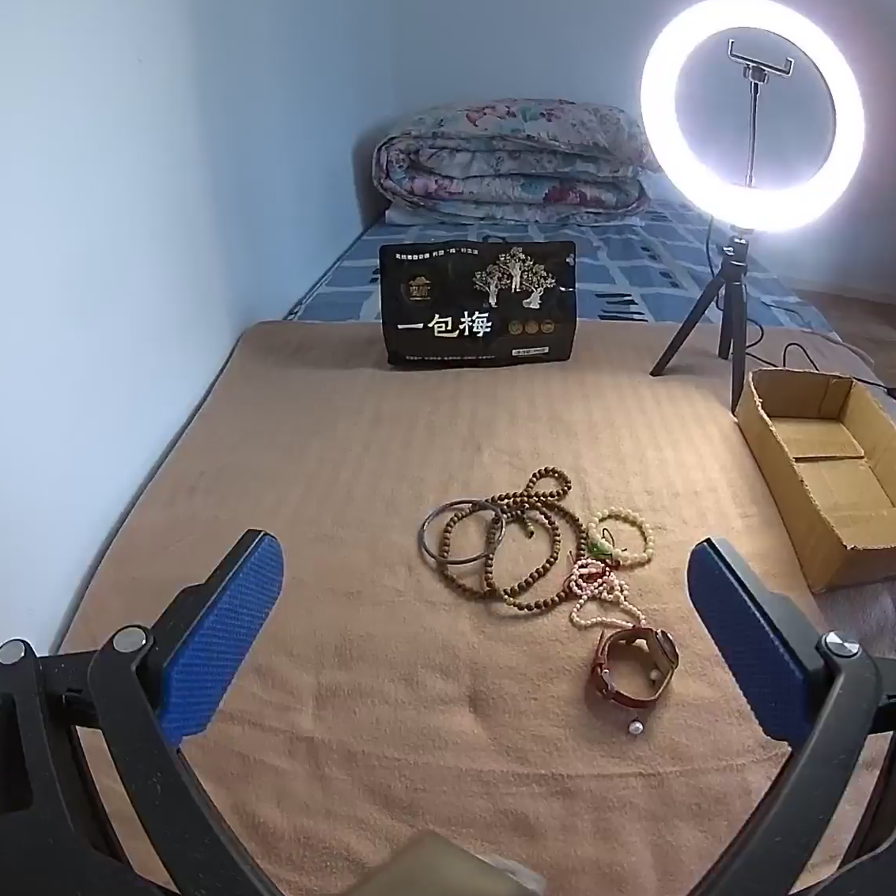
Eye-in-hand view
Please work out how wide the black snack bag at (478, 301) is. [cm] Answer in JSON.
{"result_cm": 15.2}
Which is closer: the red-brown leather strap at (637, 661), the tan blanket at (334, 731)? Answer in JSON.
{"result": "tan blanket"}
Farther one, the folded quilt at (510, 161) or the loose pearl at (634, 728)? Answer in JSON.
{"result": "folded quilt"}
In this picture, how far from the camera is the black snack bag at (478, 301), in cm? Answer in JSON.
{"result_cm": 57.4}
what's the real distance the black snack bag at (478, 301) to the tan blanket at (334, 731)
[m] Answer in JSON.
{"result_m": 0.472}
